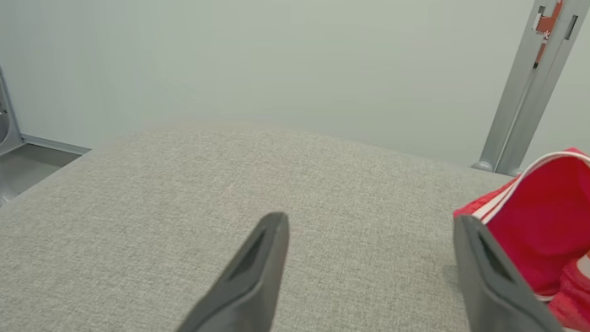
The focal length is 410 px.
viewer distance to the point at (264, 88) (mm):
781
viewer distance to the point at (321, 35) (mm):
705
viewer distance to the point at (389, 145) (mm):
751
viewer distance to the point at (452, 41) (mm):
639
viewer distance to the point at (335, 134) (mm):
772
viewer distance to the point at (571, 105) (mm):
616
